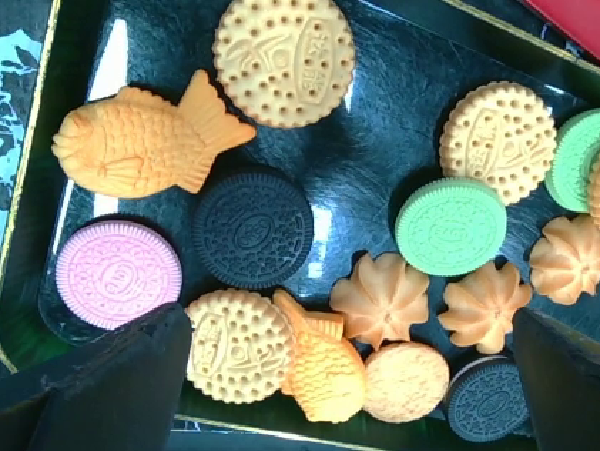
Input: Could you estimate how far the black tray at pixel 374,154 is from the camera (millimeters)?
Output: Looks like 215 millimeters.
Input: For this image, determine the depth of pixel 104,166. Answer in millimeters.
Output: 187 millimeters.
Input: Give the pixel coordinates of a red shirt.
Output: This image doesn't seem to have a red shirt in it.
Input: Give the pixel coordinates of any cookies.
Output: 445,226
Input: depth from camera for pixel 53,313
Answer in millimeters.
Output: About 223 millimeters.
